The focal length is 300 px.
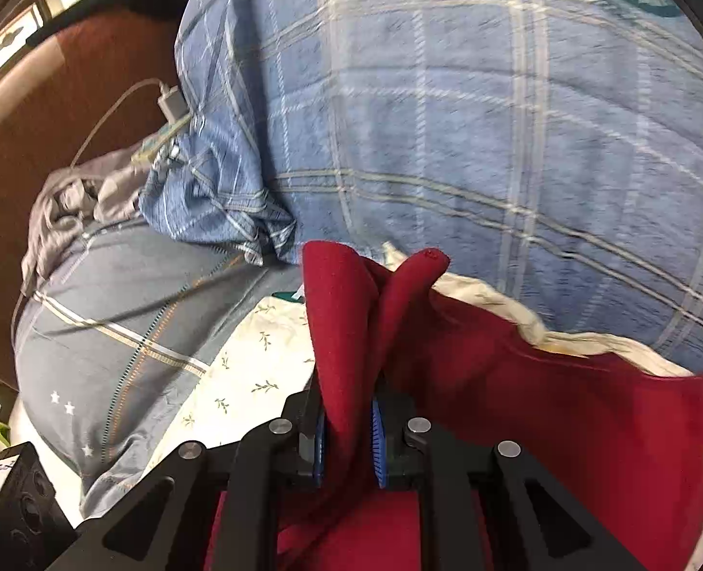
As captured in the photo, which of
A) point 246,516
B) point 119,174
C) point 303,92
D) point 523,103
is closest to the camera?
point 246,516

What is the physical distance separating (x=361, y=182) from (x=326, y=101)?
0.079 meters

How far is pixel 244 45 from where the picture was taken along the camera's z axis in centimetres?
21.6

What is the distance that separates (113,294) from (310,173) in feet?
0.887

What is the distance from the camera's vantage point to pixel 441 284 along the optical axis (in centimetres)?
23.6

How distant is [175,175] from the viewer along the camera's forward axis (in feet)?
1.023

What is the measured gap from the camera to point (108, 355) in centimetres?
25.1

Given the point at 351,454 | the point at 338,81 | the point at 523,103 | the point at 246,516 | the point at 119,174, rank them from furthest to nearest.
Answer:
the point at 119,174
the point at 338,81
the point at 523,103
the point at 351,454
the point at 246,516

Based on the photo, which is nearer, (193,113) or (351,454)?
(351,454)

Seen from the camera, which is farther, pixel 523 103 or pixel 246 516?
pixel 523 103

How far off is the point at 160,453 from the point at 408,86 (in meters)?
0.398

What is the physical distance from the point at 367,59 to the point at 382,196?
113mm

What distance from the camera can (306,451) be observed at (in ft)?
0.229

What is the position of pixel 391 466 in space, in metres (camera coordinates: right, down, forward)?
(0.010, 0.046, 0.066)

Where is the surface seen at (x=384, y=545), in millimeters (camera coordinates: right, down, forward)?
(17, 123, 100)

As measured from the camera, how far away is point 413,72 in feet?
0.541

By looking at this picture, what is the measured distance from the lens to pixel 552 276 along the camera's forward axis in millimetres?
175

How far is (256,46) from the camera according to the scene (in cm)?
22.1

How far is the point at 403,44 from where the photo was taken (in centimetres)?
15.5

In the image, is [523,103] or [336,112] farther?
[336,112]

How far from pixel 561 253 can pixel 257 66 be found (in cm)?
32.3

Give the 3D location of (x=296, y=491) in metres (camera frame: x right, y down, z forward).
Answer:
(-0.015, 0.056, 0.066)

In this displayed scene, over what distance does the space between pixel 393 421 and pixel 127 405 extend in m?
0.333
